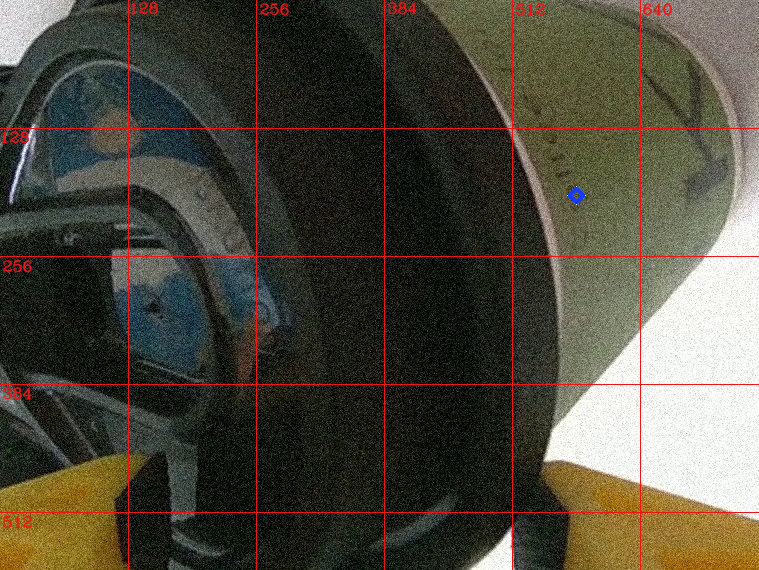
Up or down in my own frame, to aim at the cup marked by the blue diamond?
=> up
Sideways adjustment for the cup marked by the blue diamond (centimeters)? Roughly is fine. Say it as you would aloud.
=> right by three centimetres
